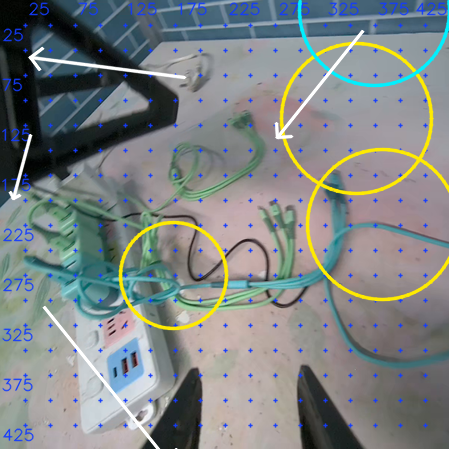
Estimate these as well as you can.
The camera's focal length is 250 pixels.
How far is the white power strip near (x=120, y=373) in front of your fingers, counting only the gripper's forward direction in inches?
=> 3.5
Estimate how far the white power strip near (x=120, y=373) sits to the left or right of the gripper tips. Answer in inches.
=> 4.3 left
